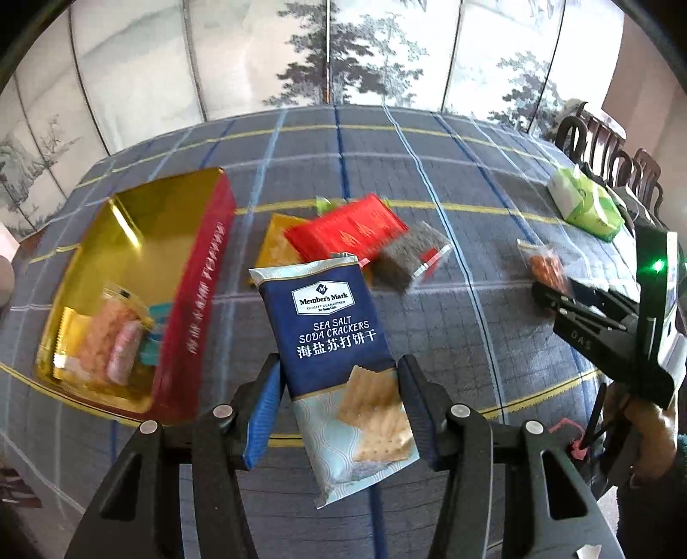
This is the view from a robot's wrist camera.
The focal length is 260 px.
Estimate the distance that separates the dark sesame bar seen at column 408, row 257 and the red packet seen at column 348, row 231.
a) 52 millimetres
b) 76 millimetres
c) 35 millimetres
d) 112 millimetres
a
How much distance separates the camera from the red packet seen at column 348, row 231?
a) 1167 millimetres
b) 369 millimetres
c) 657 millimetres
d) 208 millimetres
d
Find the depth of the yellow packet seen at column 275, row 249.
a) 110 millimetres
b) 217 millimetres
b
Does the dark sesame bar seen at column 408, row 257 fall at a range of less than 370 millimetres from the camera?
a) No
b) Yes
b
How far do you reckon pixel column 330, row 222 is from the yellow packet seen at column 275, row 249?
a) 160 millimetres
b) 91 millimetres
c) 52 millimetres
c
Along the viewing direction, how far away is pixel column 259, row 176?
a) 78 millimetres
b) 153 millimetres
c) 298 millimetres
c
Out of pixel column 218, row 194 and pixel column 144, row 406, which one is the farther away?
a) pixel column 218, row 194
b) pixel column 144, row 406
a
